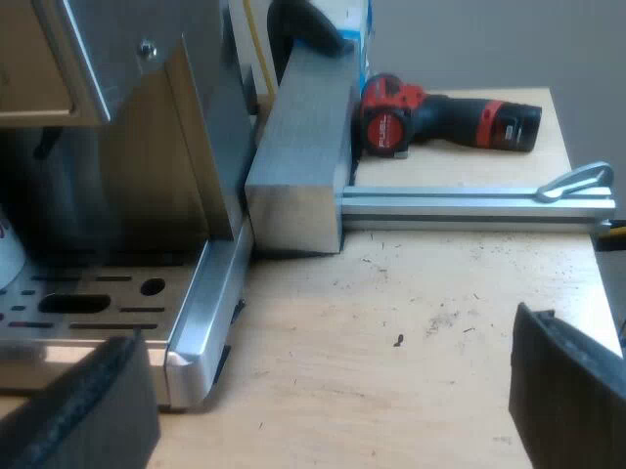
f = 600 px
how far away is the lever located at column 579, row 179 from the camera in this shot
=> 533 mm
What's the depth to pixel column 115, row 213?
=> 491 mm
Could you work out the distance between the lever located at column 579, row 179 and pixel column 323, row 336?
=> 269 mm
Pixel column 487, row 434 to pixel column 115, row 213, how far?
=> 330 mm
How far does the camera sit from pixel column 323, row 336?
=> 473 mm
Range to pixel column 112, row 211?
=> 490 mm
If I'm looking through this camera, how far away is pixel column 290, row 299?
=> 506 mm
